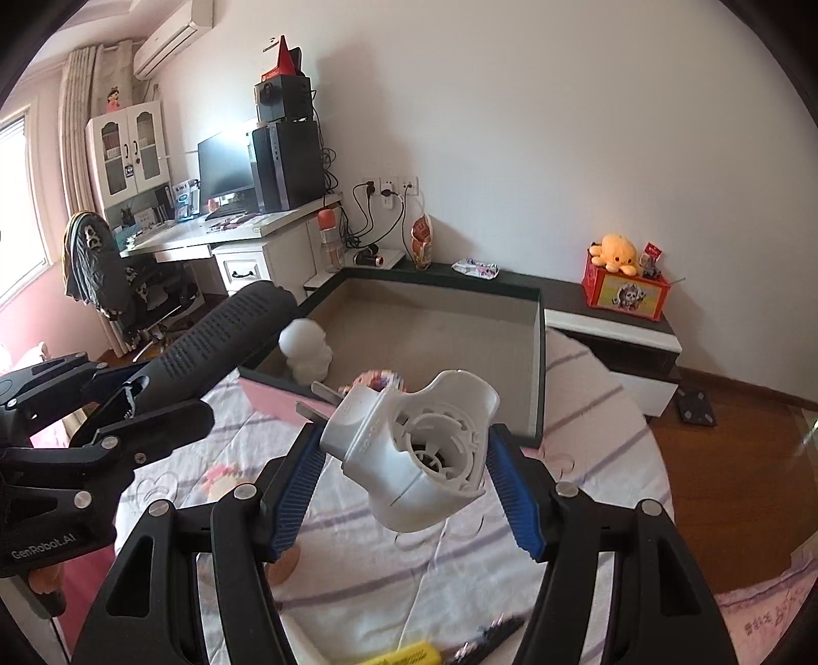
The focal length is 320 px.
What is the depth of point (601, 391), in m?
0.293
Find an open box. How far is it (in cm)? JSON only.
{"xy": [538, 358], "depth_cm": 29.2}
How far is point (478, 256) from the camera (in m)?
1.295
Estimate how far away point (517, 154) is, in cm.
97.9
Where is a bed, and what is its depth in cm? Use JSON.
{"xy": [460, 553], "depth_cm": 18.6}
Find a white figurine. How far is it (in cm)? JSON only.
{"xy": [305, 353], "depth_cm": 30.9}
